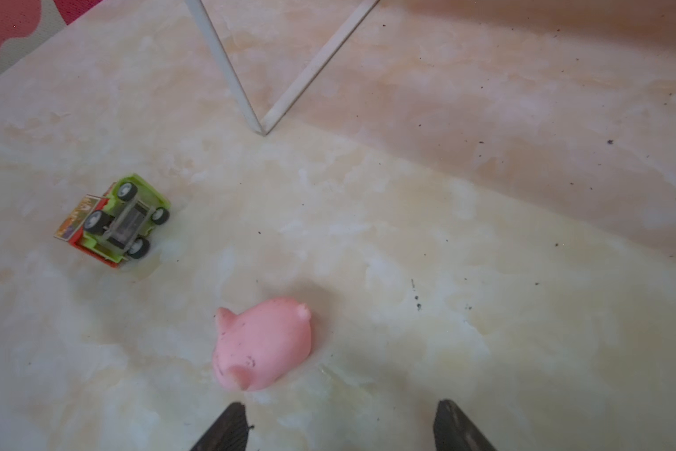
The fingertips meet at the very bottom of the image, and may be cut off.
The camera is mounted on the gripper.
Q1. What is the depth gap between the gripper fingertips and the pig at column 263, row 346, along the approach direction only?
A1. 3.2 centimeters

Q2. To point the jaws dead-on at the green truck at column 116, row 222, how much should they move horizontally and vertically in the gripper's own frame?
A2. Left by 12.9 centimeters, up by 2.5 centimeters

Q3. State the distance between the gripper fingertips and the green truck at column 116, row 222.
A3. 16.2 centimeters

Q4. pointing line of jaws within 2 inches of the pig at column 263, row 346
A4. Yes

